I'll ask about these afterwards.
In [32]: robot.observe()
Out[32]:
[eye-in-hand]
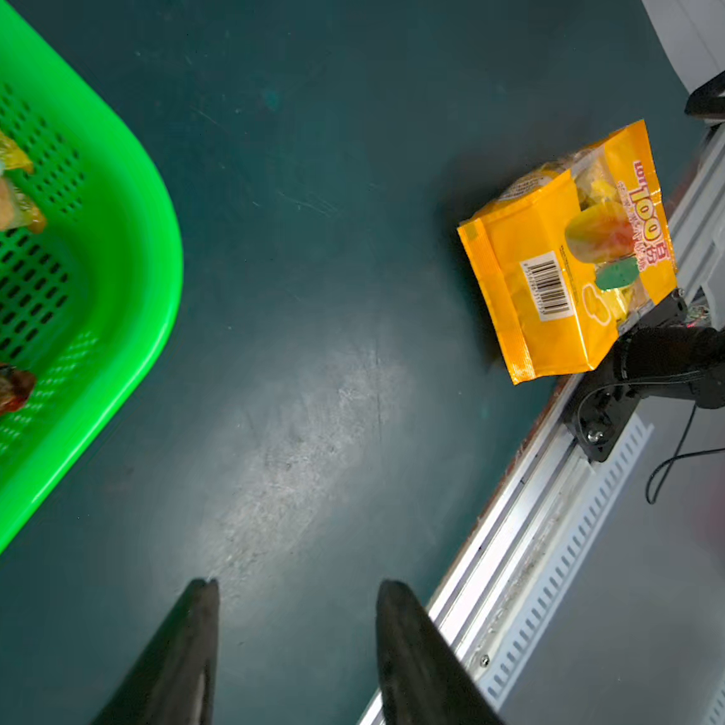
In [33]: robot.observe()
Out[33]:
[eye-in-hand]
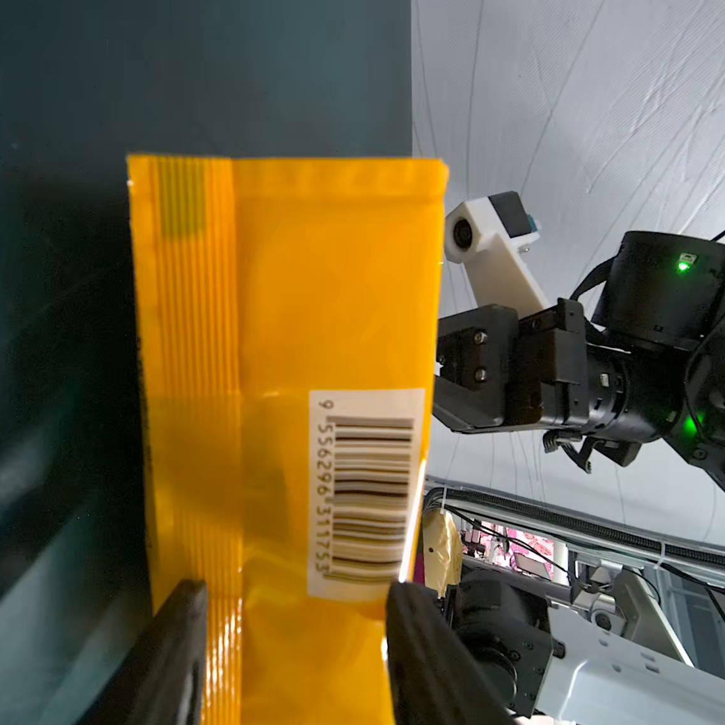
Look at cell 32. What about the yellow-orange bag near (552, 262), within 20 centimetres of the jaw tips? nope
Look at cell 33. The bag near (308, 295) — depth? 8.0 centimetres
